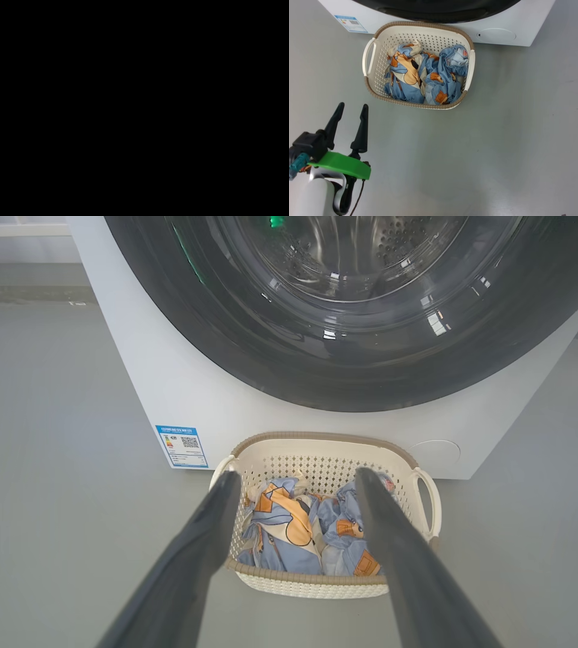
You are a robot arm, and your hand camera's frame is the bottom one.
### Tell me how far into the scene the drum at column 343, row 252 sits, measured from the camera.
324 millimeters.

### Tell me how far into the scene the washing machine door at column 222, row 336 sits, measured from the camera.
324 millimeters.

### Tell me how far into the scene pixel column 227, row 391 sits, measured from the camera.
418 millimeters.

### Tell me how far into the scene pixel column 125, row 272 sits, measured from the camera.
310 millimeters.

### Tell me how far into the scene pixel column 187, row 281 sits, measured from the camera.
291 millimeters.

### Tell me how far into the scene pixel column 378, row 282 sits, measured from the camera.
339 millimeters.

